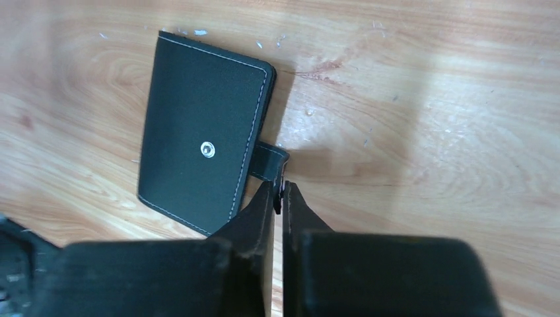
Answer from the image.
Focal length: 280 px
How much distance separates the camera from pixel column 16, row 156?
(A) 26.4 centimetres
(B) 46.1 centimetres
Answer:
(A) 26.4 centimetres
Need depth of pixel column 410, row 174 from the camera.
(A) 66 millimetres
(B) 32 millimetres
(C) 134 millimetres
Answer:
(C) 134 millimetres
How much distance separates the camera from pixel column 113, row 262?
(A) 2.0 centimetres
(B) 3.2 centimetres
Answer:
(B) 3.2 centimetres
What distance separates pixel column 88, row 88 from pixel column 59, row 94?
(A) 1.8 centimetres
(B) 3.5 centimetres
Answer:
(B) 3.5 centimetres
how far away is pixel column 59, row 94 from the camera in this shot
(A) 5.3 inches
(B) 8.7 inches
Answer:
(B) 8.7 inches
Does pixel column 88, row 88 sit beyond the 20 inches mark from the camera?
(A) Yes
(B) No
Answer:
(B) No
